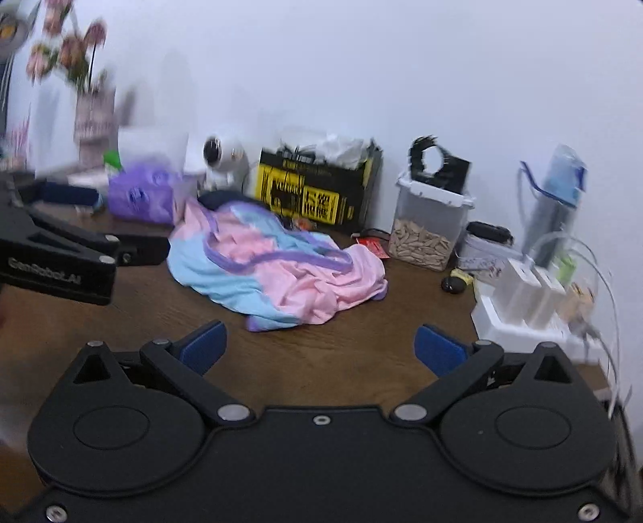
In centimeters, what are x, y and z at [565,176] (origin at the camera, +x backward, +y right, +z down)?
(-31.3, 33.8, -12.1)

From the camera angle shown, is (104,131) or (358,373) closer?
(358,373)

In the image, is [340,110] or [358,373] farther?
[340,110]

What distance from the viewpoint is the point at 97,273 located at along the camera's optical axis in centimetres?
12.5

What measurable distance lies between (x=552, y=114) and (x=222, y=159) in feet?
1.843

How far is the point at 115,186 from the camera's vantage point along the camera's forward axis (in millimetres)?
331

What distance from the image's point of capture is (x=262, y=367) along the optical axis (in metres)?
0.207

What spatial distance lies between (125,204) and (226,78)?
1.053 feet

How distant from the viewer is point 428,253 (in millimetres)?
379

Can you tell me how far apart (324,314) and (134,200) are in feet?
1.017

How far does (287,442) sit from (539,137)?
1.559 feet

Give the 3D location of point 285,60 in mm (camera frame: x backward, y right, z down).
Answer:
(-433, -71, -350)

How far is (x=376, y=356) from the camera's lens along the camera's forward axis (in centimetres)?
23.7

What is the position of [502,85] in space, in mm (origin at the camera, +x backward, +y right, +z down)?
(-322, 252, -254)

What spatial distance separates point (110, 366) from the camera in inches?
2.49

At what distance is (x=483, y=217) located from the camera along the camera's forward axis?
1.353ft

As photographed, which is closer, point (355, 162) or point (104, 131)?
point (355, 162)

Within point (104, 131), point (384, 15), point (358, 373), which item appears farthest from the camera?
point (104, 131)

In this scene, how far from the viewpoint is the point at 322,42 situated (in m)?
0.398

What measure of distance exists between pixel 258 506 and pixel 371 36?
51.6 centimetres

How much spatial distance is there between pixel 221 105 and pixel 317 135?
0.232 metres

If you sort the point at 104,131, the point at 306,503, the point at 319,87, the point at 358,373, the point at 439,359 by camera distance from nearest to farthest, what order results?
the point at 306,503 → the point at 439,359 → the point at 358,373 → the point at 319,87 → the point at 104,131

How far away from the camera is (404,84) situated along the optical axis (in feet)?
1.254
